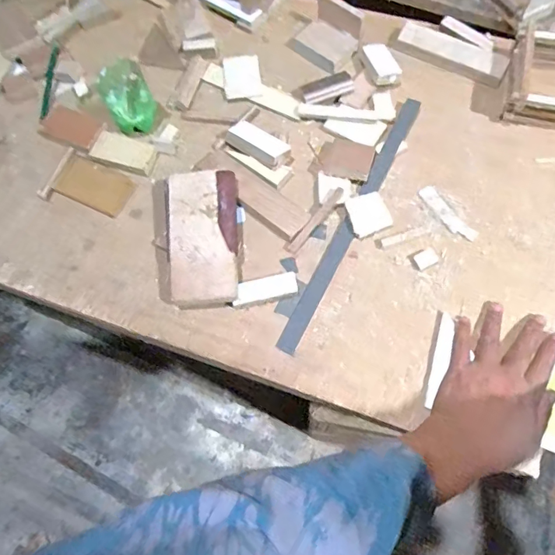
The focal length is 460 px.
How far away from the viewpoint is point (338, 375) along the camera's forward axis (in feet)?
1.546

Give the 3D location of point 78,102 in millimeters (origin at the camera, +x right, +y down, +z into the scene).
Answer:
(-257, -225, 589)

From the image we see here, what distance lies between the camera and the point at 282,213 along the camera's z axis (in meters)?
0.536

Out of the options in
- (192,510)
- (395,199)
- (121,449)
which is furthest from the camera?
(121,449)

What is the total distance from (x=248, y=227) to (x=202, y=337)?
17.1 cm

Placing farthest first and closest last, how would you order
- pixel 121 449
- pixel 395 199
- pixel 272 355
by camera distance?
1. pixel 121 449
2. pixel 395 199
3. pixel 272 355

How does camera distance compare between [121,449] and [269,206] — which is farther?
[121,449]

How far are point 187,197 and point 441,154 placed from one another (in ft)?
1.022

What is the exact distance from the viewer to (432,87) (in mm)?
582

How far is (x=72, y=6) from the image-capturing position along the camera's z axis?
0.622 meters

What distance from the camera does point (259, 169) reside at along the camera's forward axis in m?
0.540

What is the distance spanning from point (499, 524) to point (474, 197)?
0.965 metres

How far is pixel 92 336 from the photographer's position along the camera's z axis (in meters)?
1.333

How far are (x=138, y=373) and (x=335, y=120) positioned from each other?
981mm

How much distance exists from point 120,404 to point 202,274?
918 millimetres

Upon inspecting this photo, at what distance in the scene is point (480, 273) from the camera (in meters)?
0.501

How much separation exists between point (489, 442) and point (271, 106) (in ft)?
1.488

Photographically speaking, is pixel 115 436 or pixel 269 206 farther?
pixel 115 436

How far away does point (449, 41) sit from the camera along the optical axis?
0.589 meters

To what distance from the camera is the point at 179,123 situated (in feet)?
1.892

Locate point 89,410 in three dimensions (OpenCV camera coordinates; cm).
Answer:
(-51.7, 36.5, 125.5)

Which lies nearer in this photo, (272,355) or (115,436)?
(272,355)

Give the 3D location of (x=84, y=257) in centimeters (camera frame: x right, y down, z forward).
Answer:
(-22.5, -2.3, 53.3)
